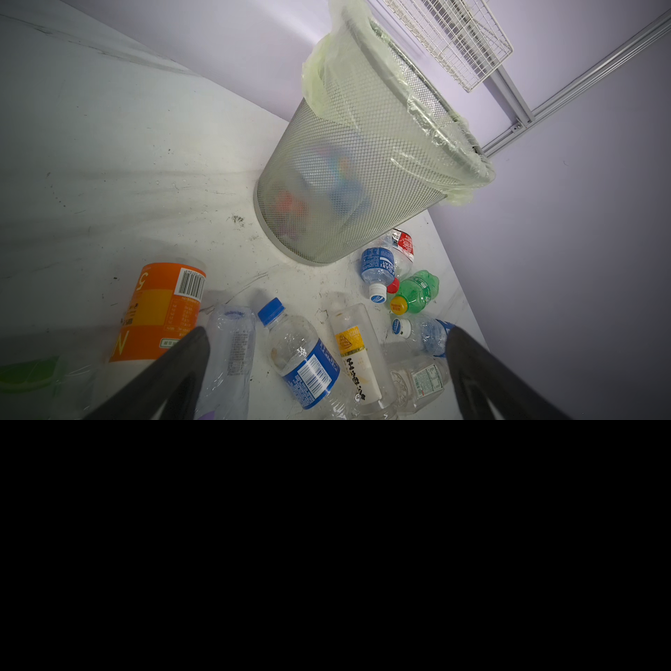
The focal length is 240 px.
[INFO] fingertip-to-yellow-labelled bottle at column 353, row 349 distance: 272 mm
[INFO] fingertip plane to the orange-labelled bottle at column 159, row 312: 83 mm
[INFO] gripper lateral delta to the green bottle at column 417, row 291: 176 mm to the right
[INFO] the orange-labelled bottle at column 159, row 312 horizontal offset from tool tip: 149 mm to the left
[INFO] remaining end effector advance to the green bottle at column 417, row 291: 290 mm
